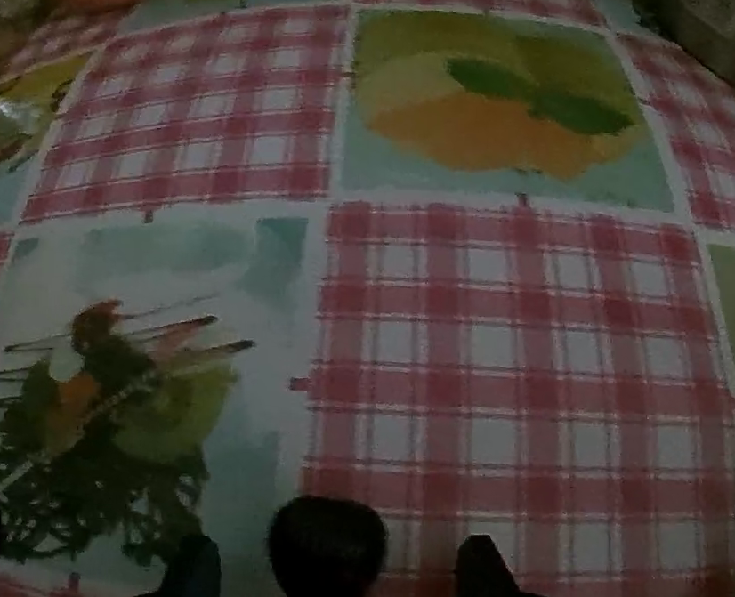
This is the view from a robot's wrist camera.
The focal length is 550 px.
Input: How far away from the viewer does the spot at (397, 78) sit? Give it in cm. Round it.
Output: 20
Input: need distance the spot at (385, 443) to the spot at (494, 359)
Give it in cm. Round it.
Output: 4
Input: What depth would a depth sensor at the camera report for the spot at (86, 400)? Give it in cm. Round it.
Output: 15
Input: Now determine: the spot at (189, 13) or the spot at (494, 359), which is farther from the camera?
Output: spot at (189, 13)
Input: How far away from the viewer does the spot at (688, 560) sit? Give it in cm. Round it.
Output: 11
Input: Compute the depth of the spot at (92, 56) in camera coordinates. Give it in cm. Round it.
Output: 24
